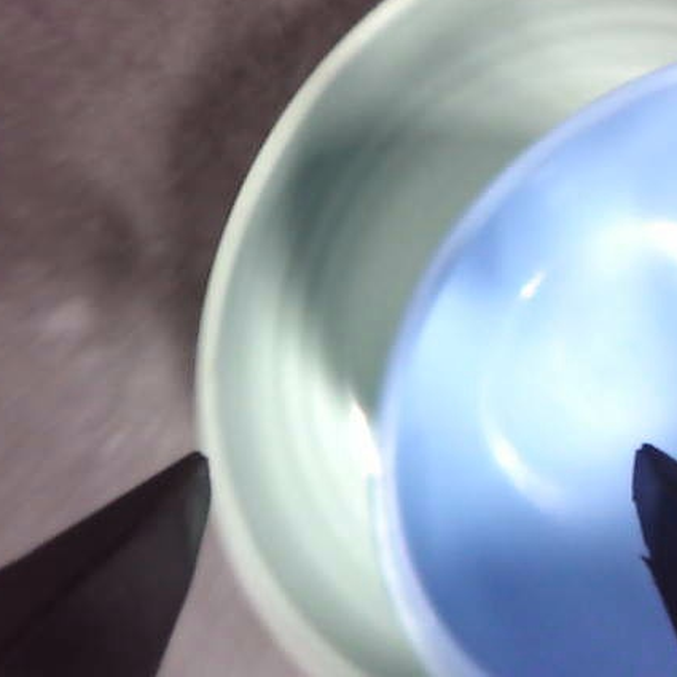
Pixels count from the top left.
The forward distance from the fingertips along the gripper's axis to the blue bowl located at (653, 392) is 0.061 m.
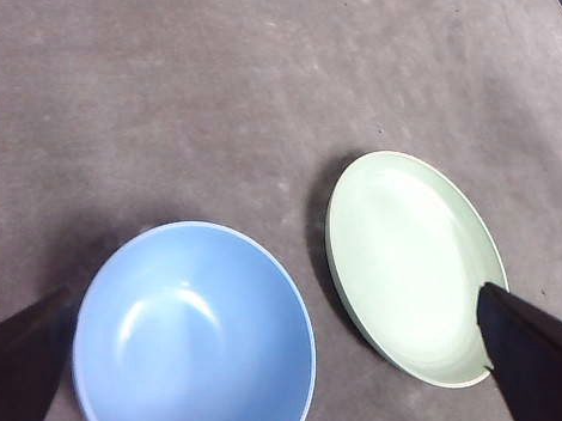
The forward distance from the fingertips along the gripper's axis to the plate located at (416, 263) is 0.309 m.
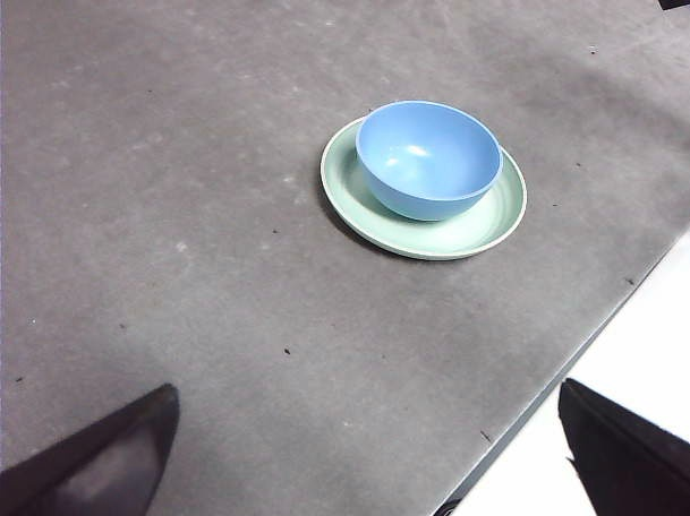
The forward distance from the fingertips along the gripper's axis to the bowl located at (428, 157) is 0.431 m.
